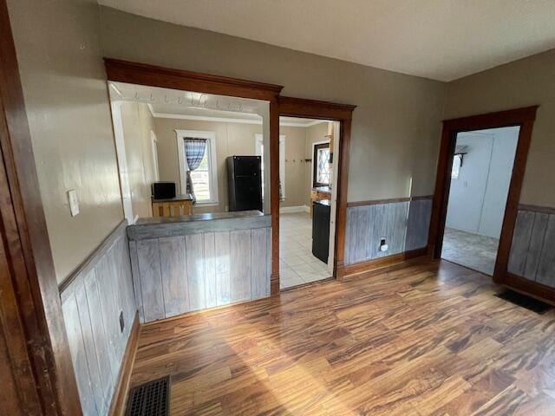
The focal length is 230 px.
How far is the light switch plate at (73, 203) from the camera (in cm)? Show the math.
Edges: (71, 189), (75, 216)
Real span ≈ 12.2 cm
Span in the image = √((75 - 71)² + (216 - 189)²) = 27 px
Depth = focal length · real span / span in the image = 230 · 12.2 / 27 = 103.9 cm
